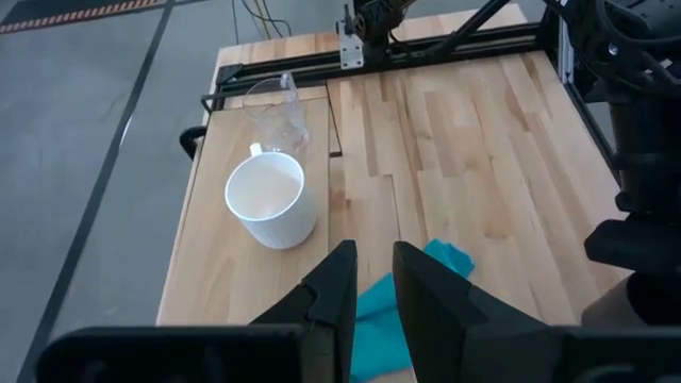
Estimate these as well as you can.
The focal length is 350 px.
Q1. What's the range from the camera to the spot at pixel <429, 92> (cm)?
A1. 73.6 cm

Q2. How far into the scene is the spot at pixel <259, 61>, counting from the camera (cm)?
A2. 87.0 cm

Q3. distance from camera to the spot at pixel <632, 123> (cm)?
A3. 30.1 cm

